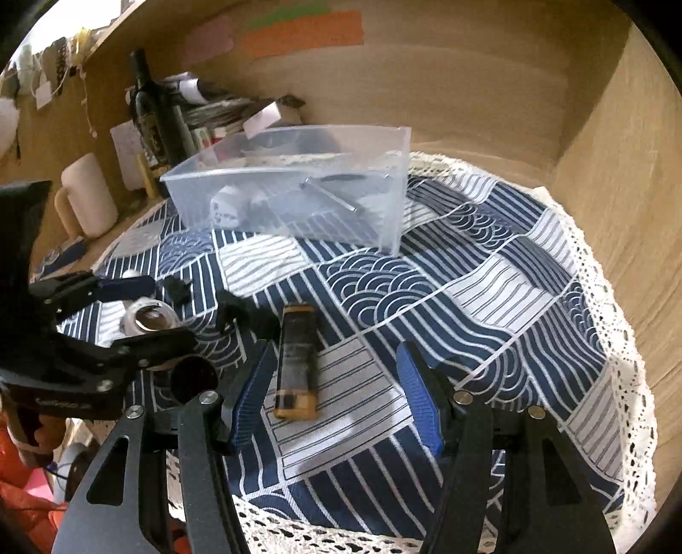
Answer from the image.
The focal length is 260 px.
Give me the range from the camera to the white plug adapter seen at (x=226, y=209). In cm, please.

The white plug adapter seen at (x=226, y=209) sits about 24 cm away.

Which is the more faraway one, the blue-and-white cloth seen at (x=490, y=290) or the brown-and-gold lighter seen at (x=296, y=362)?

The blue-and-white cloth is further away.

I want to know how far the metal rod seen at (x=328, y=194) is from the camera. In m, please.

The metal rod seen at (x=328, y=194) sits about 0.20 m away.

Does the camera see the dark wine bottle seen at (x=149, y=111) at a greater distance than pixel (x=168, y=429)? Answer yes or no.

Yes.

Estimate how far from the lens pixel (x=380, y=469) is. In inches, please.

4 in or so.

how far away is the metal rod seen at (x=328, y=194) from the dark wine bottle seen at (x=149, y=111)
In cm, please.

About 35 cm.

